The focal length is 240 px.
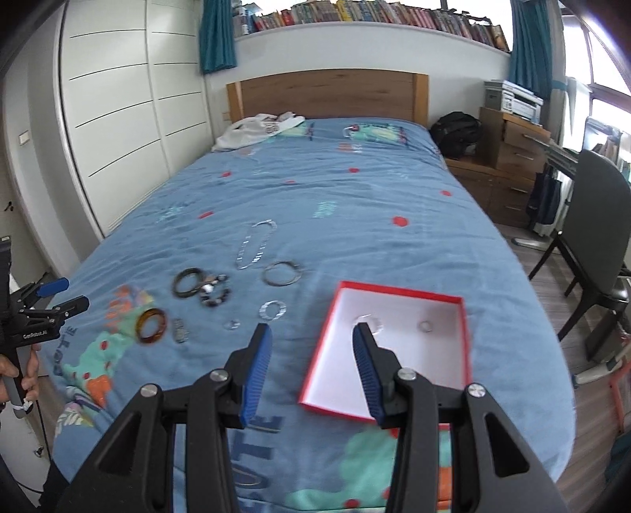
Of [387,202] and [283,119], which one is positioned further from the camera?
[283,119]

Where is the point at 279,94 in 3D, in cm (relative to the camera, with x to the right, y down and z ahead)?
(-24.6, -130.6, 150.8)

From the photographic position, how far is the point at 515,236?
1305 mm

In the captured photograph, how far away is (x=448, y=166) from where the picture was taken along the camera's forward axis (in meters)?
1.314

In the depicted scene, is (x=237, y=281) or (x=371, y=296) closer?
(x=371, y=296)

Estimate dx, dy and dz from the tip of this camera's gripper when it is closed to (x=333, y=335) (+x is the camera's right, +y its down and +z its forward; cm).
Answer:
(3.1, 6.7, 22.0)

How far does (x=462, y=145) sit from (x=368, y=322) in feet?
5.157

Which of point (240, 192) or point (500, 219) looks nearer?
point (240, 192)

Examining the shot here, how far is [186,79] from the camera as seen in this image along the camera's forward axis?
1.300 m

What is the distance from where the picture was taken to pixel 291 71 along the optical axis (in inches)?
55.08

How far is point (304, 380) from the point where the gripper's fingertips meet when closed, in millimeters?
206

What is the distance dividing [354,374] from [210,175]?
100.6 cm

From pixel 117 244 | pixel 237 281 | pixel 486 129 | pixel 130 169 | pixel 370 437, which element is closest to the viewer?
pixel 370 437

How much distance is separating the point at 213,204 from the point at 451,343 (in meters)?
0.741

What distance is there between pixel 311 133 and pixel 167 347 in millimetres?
1361

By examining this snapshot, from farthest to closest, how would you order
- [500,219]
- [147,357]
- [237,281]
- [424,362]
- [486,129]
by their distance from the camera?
[500,219] → [486,129] → [237,281] → [147,357] → [424,362]

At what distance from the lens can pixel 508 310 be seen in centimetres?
33.1

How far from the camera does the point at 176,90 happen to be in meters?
1.249

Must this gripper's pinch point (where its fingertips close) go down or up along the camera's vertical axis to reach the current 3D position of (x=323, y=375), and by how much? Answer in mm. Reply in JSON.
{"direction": "down", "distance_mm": 111}

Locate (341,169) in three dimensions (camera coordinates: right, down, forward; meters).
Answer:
(0.114, -0.368, 0.877)

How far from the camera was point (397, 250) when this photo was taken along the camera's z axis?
486 millimetres

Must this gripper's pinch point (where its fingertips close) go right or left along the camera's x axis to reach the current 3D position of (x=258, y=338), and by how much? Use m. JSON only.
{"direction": "left", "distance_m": 0.024}

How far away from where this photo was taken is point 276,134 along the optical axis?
4.389 feet

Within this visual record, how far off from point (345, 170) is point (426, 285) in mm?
614

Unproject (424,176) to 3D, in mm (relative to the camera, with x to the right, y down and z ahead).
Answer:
(439, -348, 832)

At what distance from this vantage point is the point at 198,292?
44.0cm

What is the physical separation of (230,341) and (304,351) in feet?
0.388
